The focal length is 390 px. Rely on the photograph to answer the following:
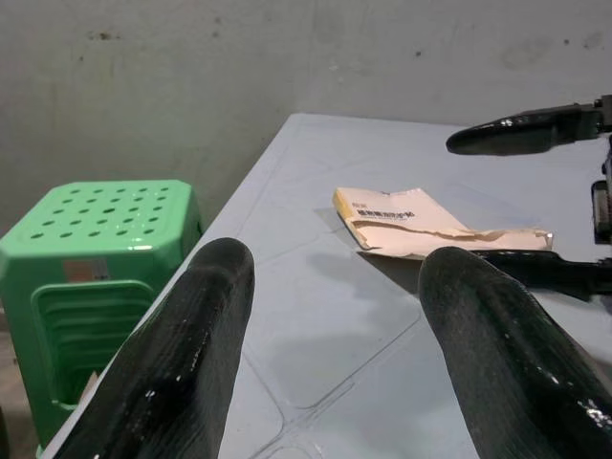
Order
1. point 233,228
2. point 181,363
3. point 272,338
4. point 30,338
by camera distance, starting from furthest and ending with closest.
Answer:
point 30,338
point 233,228
point 272,338
point 181,363

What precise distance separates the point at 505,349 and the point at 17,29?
1.048 meters

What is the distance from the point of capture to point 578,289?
188mm

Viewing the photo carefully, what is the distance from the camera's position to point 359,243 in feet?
1.037

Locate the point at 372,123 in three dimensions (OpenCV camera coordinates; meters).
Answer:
(0.135, -0.219, 0.816)

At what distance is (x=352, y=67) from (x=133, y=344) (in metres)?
0.838

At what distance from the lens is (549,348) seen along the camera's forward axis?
0.061 meters

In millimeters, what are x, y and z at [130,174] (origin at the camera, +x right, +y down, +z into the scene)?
(-402, -119, 870)

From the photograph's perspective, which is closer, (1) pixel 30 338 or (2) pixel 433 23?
(1) pixel 30 338

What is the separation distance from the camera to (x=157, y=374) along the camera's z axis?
0.182 feet

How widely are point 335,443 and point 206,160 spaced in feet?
2.523

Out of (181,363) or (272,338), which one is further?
(272,338)

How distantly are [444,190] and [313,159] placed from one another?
17.2 centimetres

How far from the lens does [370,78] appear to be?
0.820m

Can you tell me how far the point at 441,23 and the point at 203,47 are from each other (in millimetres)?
498

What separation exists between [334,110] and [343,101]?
27 millimetres

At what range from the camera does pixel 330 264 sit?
286mm

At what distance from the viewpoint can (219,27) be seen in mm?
778

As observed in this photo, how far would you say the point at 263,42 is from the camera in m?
0.788

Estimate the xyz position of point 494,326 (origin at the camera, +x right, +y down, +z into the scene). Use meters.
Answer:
(0.033, 0.018, 0.068)

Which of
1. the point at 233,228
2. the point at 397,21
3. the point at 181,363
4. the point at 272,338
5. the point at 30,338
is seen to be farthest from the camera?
the point at 397,21

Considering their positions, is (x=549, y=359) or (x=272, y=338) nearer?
(x=549, y=359)

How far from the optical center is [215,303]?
0.224ft
